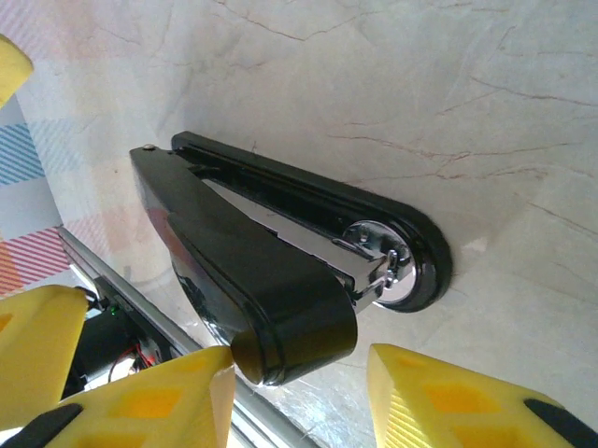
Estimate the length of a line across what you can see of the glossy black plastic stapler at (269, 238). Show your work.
Physical size: about 6.9 cm
Opposite edges: (179, 280), (369, 192)
Apparent size = sqrt((369 - 179)^2 + (280 - 192)^2) = 209 px
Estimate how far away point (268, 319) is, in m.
0.08
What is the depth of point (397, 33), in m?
0.10
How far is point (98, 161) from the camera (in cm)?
32.8
